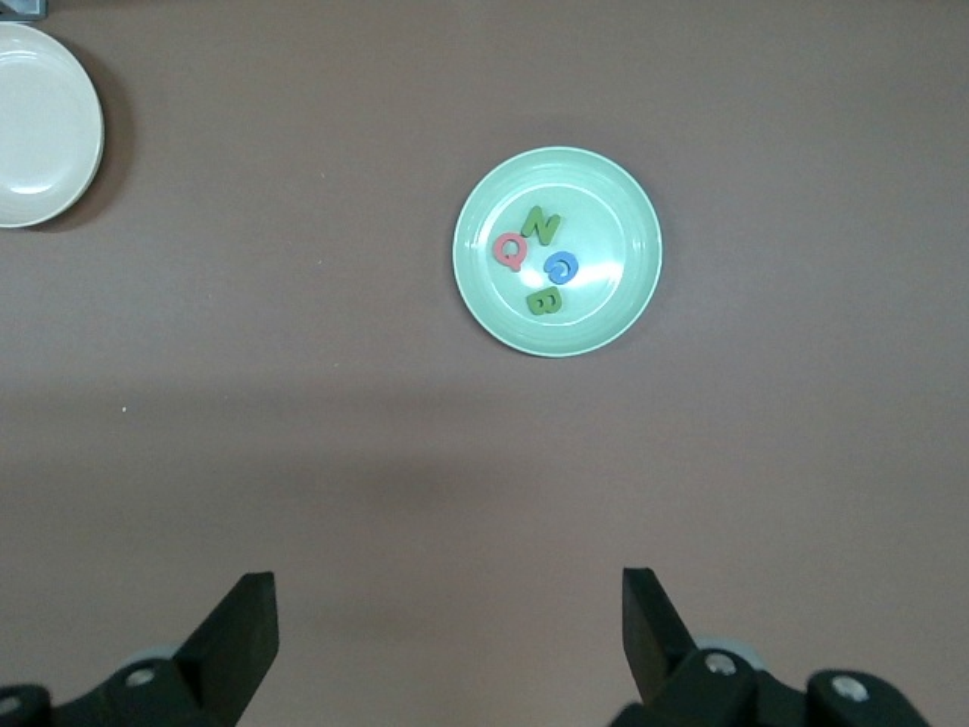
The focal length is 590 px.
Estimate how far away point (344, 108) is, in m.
0.58
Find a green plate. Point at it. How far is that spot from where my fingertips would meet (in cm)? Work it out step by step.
Where the fingertips would meet: pixel (449, 579), depth: about 16.4 cm
Green plate: pixel (556, 235), depth: about 57.4 cm
Forward = object depth - fingertip depth = 57.4 - 16.4 = 41.0 cm
Right of the fingertips: about 7.8 cm
Down from the fingertips: about -18.7 cm
Straight-line distance = sqrt(forward^2 + right^2 + down^2) = sqrt(41.0^2 + 7.8^2 + (-18.7)^2) = 45.7 cm
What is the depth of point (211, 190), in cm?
59.7
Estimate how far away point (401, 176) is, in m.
0.58
